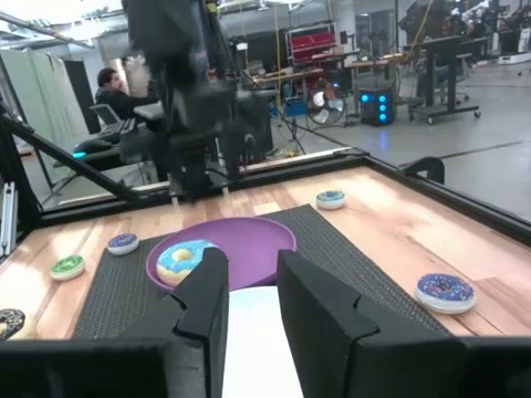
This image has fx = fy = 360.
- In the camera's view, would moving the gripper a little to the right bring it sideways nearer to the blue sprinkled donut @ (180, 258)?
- no
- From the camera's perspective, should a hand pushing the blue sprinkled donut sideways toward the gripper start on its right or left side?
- left
